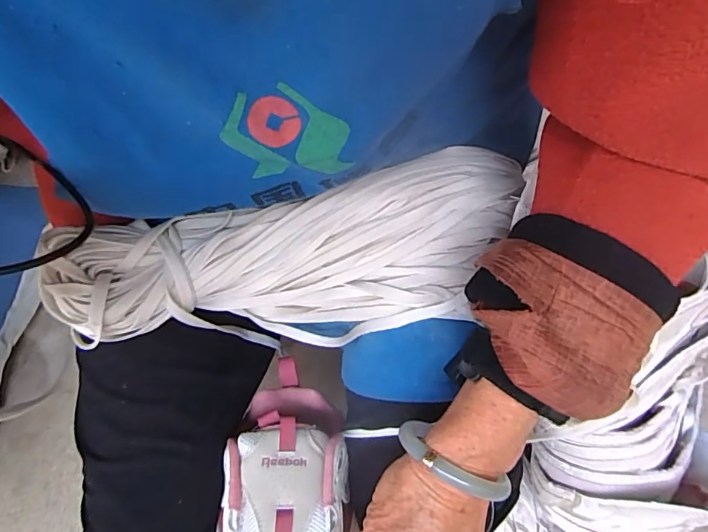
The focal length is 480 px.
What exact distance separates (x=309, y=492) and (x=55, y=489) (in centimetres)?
54.5

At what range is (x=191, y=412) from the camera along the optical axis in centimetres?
34.3

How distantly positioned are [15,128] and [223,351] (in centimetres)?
19.8

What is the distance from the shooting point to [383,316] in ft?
1.086

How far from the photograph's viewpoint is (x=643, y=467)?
423 millimetres

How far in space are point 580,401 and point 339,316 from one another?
0.581ft

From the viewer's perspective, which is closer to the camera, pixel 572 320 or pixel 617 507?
pixel 572 320

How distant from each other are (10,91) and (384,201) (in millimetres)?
205

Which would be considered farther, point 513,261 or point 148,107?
point 513,261

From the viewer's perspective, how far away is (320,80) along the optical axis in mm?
211

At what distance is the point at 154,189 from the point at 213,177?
0.031 metres

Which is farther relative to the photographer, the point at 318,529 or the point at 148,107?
the point at 318,529

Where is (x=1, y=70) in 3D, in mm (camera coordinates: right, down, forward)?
(-142, -79, 193)

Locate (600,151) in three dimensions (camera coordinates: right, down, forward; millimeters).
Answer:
(119, -55, 231)

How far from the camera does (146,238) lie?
1.044 feet

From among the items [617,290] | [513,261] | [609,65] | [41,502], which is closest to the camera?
[609,65]

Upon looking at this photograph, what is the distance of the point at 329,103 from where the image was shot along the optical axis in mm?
219

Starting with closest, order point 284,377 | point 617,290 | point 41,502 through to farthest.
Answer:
point 617,290 → point 284,377 → point 41,502

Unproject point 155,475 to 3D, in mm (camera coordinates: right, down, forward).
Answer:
(-134, 141, 322)

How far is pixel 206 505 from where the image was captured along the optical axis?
0.338 meters

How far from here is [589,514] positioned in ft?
1.453

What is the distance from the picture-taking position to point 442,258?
326 millimetres
